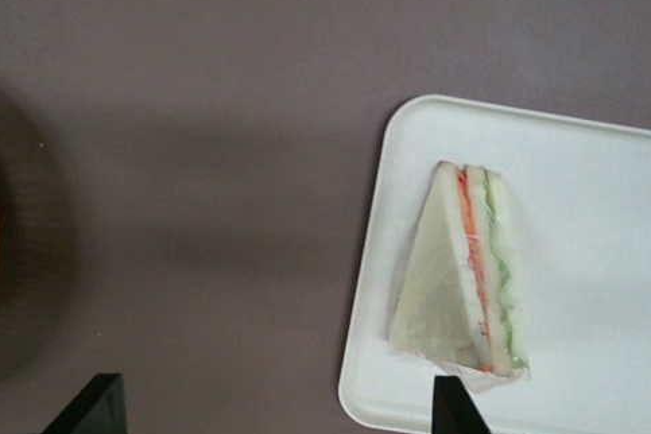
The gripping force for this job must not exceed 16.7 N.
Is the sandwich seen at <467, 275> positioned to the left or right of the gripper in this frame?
Right.

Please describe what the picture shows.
A wrapped triangular sandwich with red and green fillings rests on a white tray on a brownish-grey surface, with a dark round object at the left edge and two dark gripper fingertips at the bottom.

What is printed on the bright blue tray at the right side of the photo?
The tray is white, not blue.

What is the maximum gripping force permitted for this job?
16.7 N

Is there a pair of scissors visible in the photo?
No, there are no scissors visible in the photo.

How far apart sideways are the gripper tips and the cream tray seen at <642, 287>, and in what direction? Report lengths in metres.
Right: 0.260m.

